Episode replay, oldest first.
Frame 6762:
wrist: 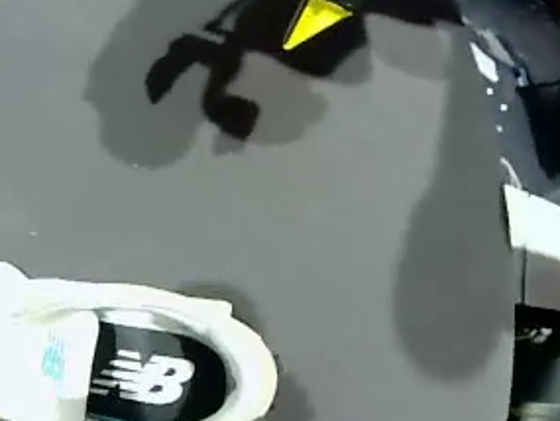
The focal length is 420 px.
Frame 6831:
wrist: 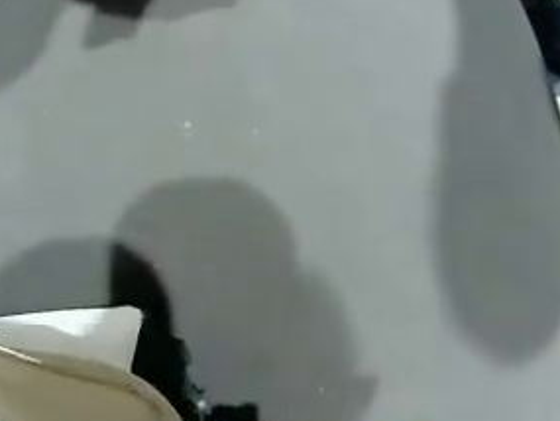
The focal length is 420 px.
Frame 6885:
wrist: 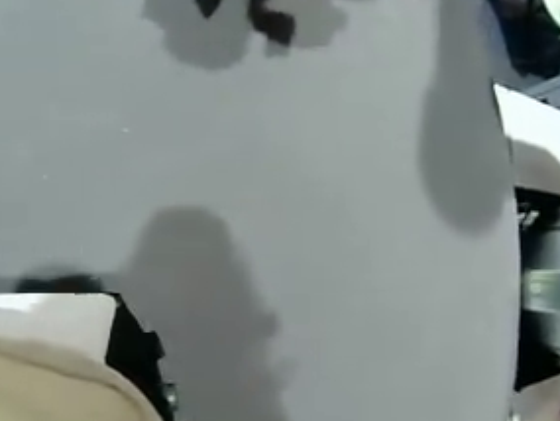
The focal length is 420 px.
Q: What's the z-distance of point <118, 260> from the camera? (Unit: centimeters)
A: 29.2 cm
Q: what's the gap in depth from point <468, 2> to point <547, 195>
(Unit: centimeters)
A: 33.9 cm
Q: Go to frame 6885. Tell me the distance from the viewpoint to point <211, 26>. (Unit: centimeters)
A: 34.6 cm
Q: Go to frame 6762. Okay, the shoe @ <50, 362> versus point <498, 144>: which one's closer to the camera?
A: the shoe @ <50, 362>
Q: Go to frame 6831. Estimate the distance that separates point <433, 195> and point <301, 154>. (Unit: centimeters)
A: 6.8 cm
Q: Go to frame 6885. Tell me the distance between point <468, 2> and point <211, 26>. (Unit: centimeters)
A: 36.2 cm
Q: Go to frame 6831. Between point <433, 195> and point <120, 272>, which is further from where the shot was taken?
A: point <433, 195>
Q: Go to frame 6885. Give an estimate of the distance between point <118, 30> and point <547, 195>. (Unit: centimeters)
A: 89.7 cm
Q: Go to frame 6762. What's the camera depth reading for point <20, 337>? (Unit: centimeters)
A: 15.5 cm
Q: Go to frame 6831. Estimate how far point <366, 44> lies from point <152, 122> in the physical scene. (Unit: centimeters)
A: 11.4 cm
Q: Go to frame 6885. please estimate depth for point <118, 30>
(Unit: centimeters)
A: 31.8 cm
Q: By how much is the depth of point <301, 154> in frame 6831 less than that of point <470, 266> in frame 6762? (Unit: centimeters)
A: 17.4 cm
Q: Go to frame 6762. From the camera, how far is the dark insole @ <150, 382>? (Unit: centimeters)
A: 20.6 cm
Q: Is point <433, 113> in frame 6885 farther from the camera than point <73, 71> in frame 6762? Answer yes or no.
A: yes
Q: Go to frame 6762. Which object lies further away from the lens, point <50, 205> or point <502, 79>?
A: point <502, 79>
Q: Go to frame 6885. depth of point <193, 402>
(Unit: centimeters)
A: 29.4 cm
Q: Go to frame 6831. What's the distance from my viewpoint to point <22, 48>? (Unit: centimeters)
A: 14.8 cm
